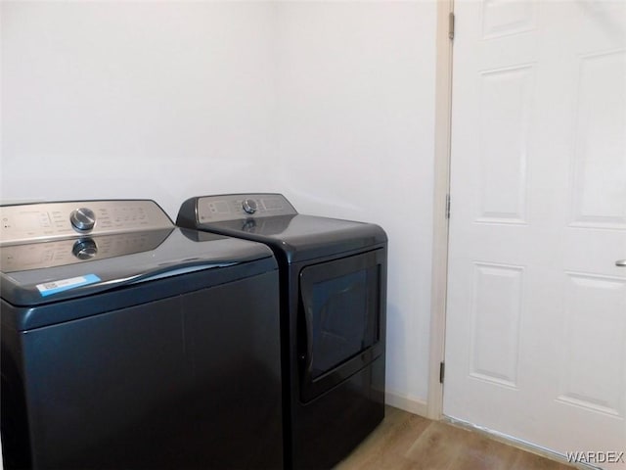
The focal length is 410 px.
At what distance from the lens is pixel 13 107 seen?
146cm

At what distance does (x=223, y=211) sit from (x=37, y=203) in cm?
69

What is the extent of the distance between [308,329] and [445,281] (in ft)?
2.75

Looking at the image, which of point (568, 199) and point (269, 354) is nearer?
point (269, 354)

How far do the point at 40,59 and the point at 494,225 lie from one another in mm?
1938

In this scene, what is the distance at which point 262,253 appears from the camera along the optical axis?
1288 millimetres

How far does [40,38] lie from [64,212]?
26.7 inches

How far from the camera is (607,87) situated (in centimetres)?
154

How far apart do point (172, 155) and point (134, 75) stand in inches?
14.6

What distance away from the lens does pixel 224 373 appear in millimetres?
1171

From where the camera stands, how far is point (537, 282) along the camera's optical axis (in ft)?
5.74

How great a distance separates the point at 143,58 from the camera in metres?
1.80

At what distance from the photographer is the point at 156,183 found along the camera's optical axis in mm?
1899

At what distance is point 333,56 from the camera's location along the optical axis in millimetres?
2205

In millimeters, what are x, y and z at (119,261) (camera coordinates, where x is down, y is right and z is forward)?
(67, -483, 1024)

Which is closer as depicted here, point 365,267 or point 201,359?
point 201,359

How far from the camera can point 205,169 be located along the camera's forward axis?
210 centimetres

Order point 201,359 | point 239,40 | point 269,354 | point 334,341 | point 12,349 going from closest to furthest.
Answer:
1. point 12,349
2. point 201,359
3. point 269,354
4. point 334,341
5. point 239,40

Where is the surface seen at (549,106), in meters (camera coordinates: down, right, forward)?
(-0.52, 0.96, 1.66)

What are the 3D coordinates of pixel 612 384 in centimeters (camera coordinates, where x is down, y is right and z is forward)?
(59, 118, 162)

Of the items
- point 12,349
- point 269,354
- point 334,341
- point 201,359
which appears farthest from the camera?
point 334,341

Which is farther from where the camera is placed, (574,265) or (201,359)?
(574,265)

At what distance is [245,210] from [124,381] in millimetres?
1070
